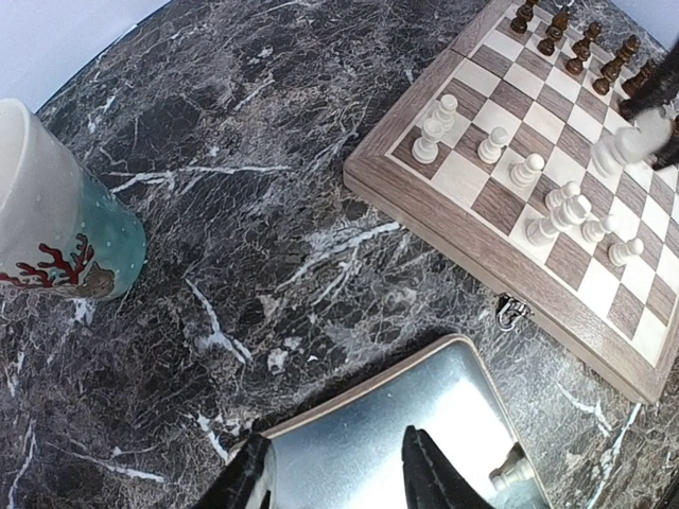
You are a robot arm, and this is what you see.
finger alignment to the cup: left by 0.138 meters; up by 0.030 meters
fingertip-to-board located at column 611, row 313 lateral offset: right by 0.187 meters
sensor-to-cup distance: 0.157 meters
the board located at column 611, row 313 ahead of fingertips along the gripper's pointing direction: 0.100 meters
